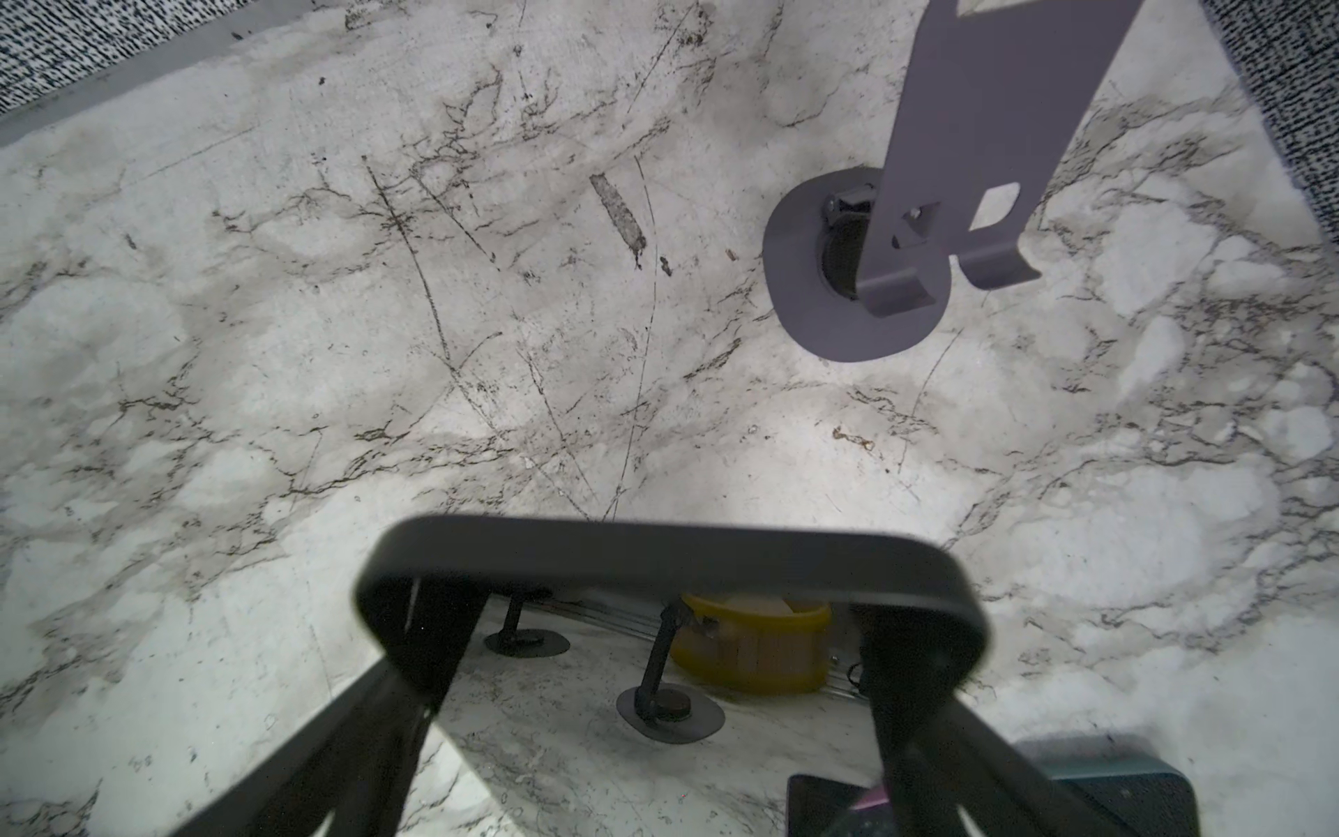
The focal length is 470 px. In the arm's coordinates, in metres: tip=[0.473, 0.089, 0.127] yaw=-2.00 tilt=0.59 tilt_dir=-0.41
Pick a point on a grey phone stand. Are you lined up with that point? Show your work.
Grey phone stand: pixel (876, 248)
Where the gripper would land: (658, 565)
Offset right in the image: about 0.069 m
Offset up in the image: about 0.105 m
Image right, in the arm's axes = (cos(yaw), sin(yaw)) = (cos(-2.00), sin(-2.00)) = (-0.416, -0.909)
Image up, in the arm's axes = (-sin(yaw), cos(yaw)) = (0.909, -0.416)
Move = offset right * image right + offset up * image up = 0.069 * (-0.416, -0.909) + 0.105 * (0.909, -0.416) = (0.067, -0.106) m
Target = tip + move = (0.473, 0.089) + (0.067, -0.106) = (0.540, -0.017) m
Length of the move = sqrt(0.067^2 + (-0.106)^2) = 0.125 m
Lined up (within 0.02 m)? 0.125 >= 0.02, so no
